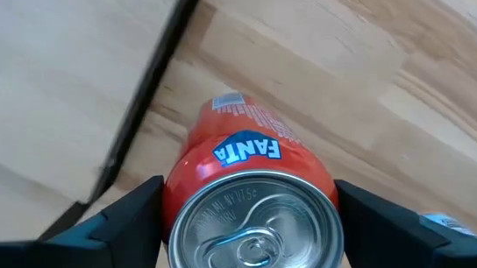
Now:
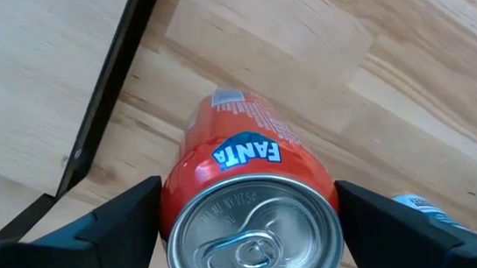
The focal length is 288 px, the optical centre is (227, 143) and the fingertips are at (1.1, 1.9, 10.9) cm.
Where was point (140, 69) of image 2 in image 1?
[174, 81]
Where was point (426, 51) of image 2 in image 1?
[462, 68]
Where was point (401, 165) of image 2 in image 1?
[430, 183]
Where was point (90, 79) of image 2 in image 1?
[127, 90]
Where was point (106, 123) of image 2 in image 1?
[135, 132]
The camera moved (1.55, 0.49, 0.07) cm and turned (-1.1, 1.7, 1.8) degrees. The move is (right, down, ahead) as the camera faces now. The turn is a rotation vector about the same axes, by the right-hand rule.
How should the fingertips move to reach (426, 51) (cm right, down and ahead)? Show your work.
Match in image 1: (462, 68)
Lens distortion: small
Without the rotation = (462, 68) rotated by (1.1, -1.7, -1.8) degrees = (447, 57)
Shift in x = 447 - 426 = 21 px
Pixels from centre = 447 - 227 = 220 px
Depth = (focal length * move right - pixels from centre * move ahead) / shift = (288 * 1.55 - 220 * 0.07) / 21 = (446.4 - 15.4) / 21 = 431 / 21 = 20.5 cm
Right of the camera ~ 14.4 cm
Down from the camera ~ -6.6 cm
From the fingertips = (right, down, depth) - fingertips = (14.4, -6.6, 20.5) - (1.1, 1.9, 10.9) = (13.3, -8.5, 9.6) cm
Between the fingers? no
